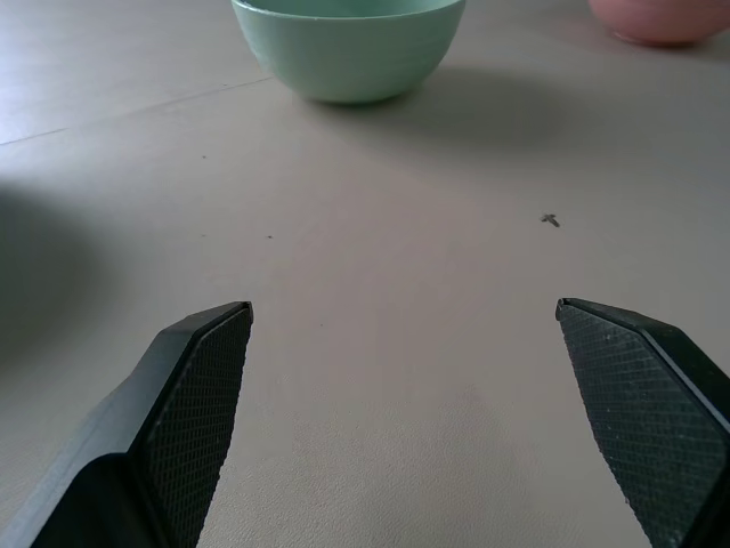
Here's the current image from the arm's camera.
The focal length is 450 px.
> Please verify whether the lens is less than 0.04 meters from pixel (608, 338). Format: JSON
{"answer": false}
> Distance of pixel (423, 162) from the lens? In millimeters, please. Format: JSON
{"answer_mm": 227}
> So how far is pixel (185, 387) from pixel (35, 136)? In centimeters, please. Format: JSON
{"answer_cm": 27.2}
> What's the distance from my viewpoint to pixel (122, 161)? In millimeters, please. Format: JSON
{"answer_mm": 236}
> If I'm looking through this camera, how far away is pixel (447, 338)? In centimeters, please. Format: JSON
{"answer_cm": 14.7}
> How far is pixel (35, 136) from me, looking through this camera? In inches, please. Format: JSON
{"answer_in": 10.2}
